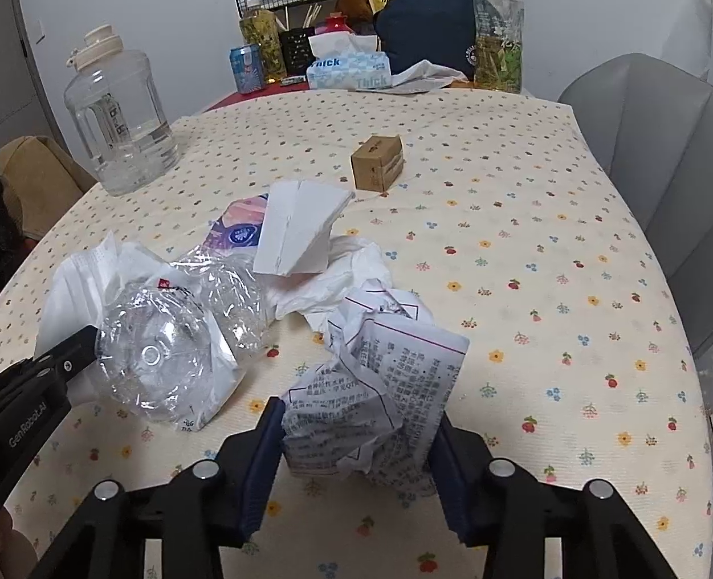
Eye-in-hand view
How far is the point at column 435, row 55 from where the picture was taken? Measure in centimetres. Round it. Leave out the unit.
54

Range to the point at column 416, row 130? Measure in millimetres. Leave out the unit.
367

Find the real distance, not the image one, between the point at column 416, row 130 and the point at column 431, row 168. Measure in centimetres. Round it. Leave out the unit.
10

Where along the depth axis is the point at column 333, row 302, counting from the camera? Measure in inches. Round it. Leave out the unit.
7

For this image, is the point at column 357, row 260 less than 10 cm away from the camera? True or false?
False

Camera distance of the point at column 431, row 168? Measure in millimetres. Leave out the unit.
300

